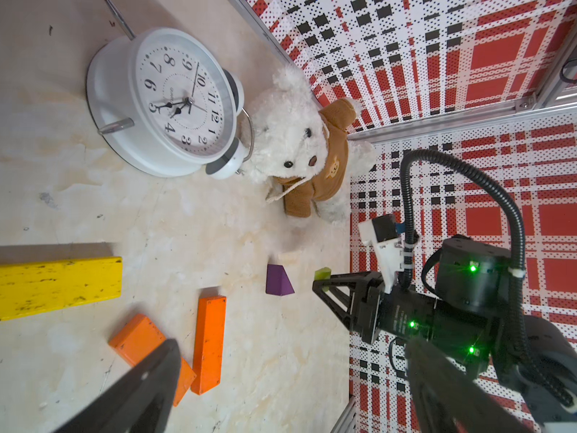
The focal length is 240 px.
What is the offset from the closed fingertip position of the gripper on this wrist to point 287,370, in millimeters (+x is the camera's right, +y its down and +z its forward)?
(-2, 197, 322)

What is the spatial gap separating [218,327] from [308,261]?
0.249m

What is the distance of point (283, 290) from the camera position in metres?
0.364

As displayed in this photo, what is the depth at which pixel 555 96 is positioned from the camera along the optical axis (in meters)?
0.501

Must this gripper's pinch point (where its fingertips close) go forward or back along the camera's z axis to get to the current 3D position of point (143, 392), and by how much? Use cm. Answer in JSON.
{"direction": "back", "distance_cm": 2.1}

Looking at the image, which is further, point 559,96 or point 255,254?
point 559,96

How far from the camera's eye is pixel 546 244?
0.538 meters

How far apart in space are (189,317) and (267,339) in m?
0.152

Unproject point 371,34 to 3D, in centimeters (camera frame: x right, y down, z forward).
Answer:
(15.2, -31.0, 43.8)

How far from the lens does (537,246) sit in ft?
1.786

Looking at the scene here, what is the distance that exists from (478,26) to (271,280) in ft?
1.701

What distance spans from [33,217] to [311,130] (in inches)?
10.72

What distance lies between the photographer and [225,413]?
0.981 ft

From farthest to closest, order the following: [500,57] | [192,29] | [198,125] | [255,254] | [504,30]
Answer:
1. [500,57]
2. [504,30]
3. [255,254]
4. [192,29]
5. [198,125]

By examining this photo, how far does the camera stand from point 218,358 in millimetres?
276

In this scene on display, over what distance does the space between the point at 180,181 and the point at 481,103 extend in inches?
27.98

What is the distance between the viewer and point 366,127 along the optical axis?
73.4 cm

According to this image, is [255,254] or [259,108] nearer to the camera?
[259,108]

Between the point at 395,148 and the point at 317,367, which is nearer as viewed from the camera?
the point at 317,367

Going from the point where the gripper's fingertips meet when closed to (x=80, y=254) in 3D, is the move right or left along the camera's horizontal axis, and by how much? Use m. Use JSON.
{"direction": "left", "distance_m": 0.155}

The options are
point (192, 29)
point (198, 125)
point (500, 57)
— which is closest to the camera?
point (198, 125)

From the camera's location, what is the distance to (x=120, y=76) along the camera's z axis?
172 millimetres

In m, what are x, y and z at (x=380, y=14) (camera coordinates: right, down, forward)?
(0.153, -0.314, 0.399)

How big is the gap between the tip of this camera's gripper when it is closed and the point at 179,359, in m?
0.046

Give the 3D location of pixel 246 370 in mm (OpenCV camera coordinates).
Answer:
(-57, 195, 332)

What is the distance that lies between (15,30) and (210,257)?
0.218m

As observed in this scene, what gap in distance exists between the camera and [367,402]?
69.6cm
